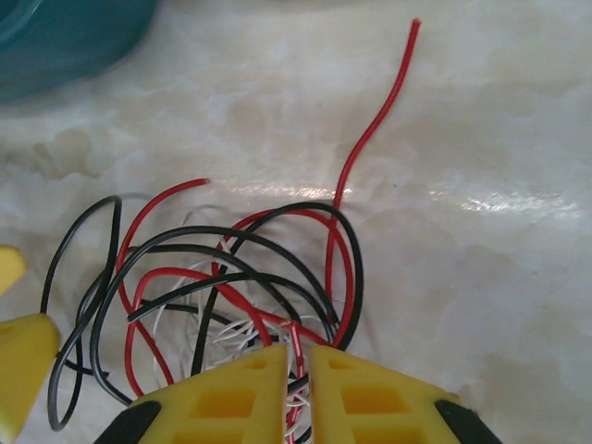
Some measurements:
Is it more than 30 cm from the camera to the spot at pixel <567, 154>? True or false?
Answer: false
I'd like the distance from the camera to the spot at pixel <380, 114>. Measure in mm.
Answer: Maybe 155 mm.
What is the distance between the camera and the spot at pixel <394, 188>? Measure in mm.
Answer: Roughly 159 mm.
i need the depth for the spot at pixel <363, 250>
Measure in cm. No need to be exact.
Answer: I'd say 17 cm.
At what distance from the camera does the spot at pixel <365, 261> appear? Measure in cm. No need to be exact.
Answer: 17 cm or so.
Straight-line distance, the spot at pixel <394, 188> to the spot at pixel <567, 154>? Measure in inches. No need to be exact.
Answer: Around 3 in, point to point.
